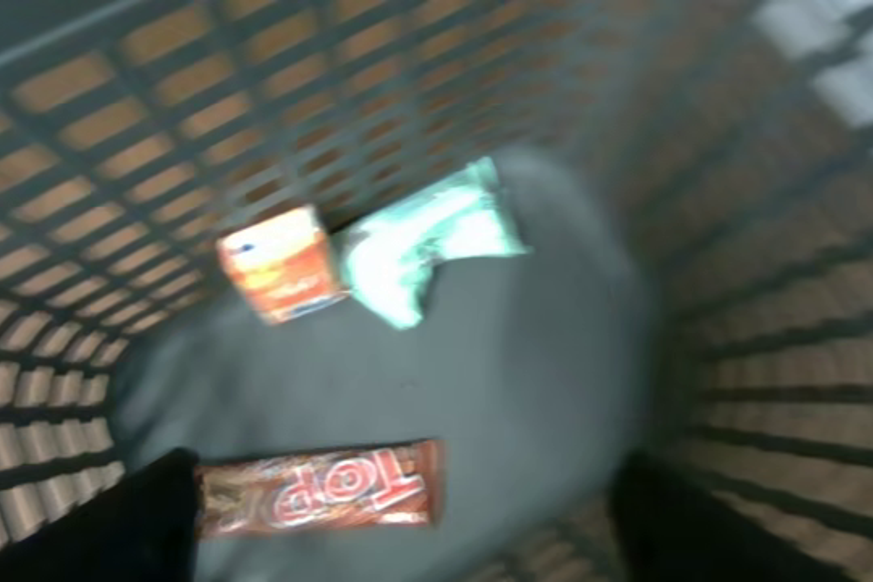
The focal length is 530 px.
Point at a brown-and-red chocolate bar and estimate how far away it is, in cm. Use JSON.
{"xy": [322, 489], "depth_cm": 31.9}
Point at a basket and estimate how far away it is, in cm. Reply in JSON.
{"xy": [15, 243], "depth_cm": 22.0}
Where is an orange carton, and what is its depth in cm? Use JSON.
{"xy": [275, 267], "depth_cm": 29.6}
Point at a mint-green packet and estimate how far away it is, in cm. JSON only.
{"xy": [425, 243], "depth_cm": 33.0}
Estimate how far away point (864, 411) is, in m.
0.216
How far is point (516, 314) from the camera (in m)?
0.356
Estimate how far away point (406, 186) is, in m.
0.348
